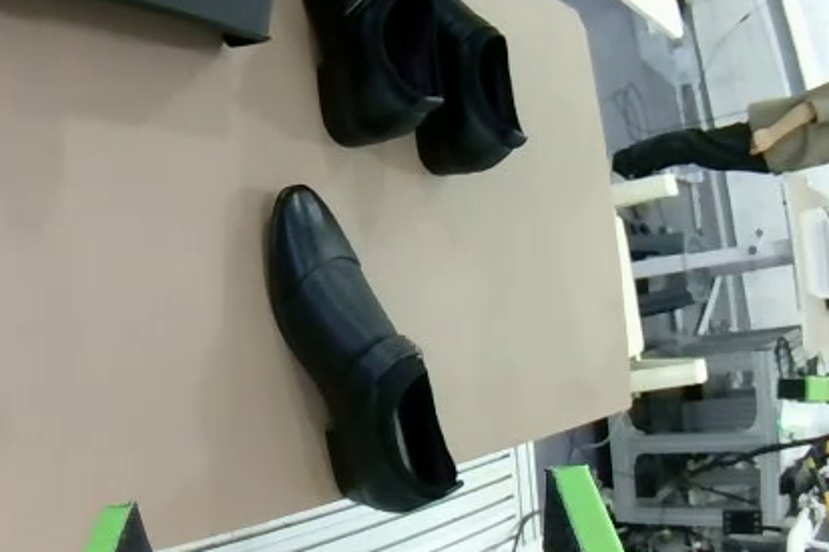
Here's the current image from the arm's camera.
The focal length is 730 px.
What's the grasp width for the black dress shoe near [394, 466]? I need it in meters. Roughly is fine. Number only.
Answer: 0.08
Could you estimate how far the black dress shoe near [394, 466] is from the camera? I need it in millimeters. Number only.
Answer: 534
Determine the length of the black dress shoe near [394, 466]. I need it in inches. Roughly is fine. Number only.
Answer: 10
